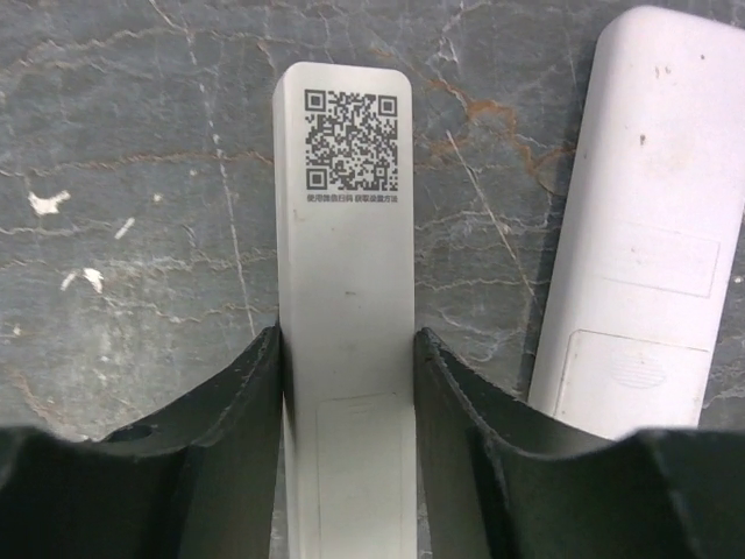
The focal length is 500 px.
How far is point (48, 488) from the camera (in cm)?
3.5
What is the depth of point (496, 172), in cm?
16.1
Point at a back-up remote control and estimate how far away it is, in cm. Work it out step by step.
Position in the image: (682, 69)
Edges: (566, 209), (736, 243)
Span in pixels = sqrt((736 - 566)^2 + (243 - 209)^2) = 173 px
Physical span ≈ 5.2 cm
Depth = focal length * physical span / span in pixels = 500 * 5.2 / 173 = 15.0 cm
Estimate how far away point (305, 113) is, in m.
0.126
